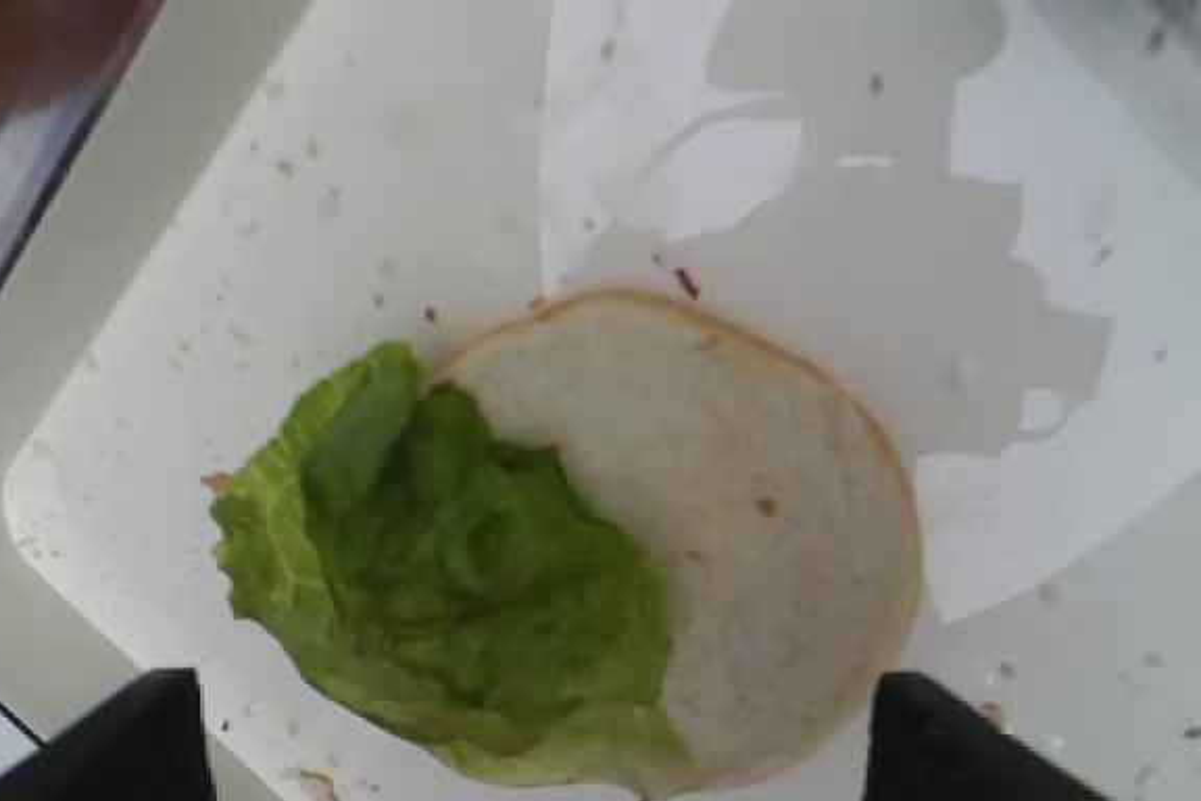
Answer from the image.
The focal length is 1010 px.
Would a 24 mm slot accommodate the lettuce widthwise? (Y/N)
N
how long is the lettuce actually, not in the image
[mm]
About 91 mm
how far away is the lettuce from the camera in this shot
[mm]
About 160 mm
